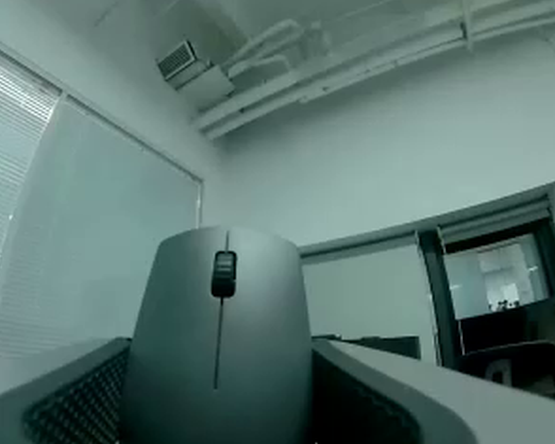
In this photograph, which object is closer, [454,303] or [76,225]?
[76,225]

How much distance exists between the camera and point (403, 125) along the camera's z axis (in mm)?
1805

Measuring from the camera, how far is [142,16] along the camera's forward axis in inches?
70.53

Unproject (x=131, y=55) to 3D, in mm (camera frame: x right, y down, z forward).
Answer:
(-981, -1168, 1624)

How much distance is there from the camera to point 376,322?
164.7 centimetres

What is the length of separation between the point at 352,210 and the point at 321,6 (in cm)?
160.7

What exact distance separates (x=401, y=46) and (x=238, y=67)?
3.713ft

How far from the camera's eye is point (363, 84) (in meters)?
2.058

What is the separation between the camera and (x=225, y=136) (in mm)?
2564

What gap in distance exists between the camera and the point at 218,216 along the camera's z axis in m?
2.181

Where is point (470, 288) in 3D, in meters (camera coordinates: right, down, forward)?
(1.183, 0.401, 1.616)

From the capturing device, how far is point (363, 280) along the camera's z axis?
176.3 centimetres

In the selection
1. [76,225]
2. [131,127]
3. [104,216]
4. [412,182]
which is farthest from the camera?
[412,182]

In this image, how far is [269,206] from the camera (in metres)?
2.086

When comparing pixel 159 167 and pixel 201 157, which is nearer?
pixel 159 167

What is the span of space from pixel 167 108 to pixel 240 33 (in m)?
0.965

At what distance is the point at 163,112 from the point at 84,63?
0.656m

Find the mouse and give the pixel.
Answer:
(216,373)
